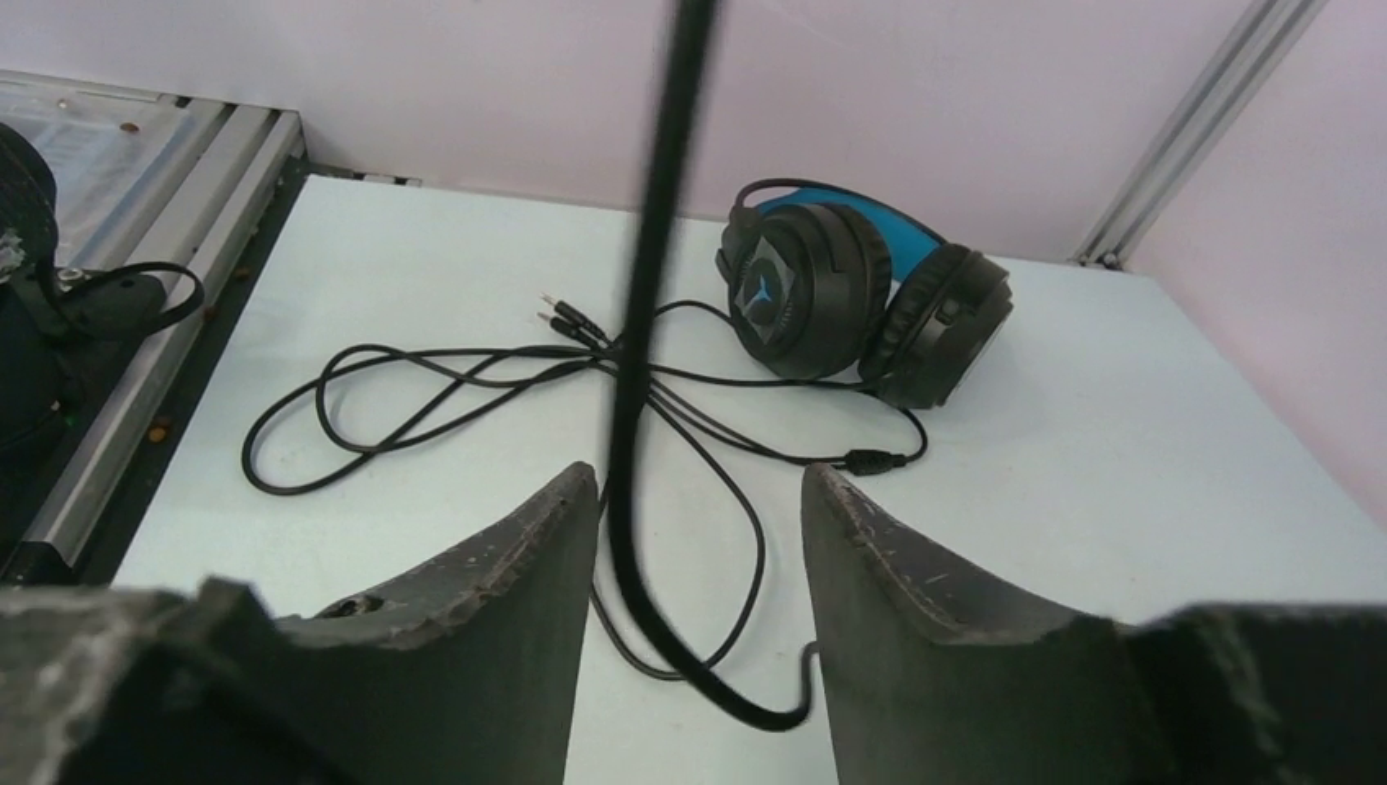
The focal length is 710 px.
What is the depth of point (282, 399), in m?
0.338
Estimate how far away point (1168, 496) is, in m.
0.435
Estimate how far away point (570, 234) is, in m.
0.491
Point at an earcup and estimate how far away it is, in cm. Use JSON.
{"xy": [931, 273], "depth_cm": 38.0}
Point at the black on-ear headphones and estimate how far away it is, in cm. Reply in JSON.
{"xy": [807, 254], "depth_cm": 36.7}
